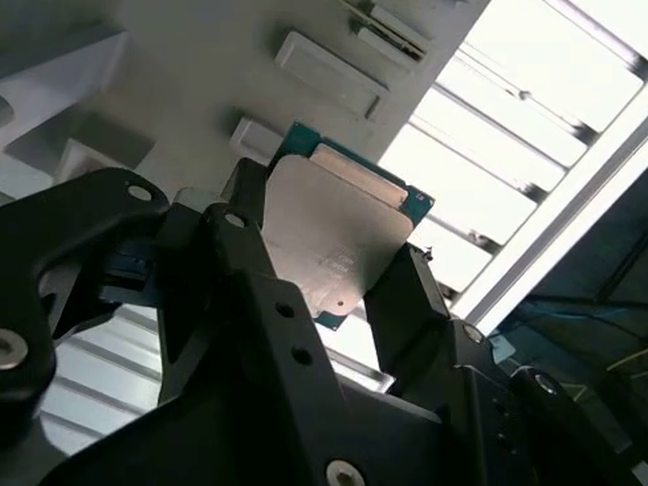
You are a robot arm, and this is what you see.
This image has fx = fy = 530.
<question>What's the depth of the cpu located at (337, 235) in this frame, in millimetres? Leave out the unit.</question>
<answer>145</answer>
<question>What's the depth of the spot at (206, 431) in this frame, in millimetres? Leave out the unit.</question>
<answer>68</answer>
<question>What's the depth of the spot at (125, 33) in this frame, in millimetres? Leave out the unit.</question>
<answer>249</answer>
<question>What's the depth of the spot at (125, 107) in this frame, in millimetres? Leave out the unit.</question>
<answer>267</answer>
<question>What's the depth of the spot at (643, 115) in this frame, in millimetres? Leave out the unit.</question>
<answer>289</answer>
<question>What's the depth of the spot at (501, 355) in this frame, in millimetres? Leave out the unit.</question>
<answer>1381</answer>
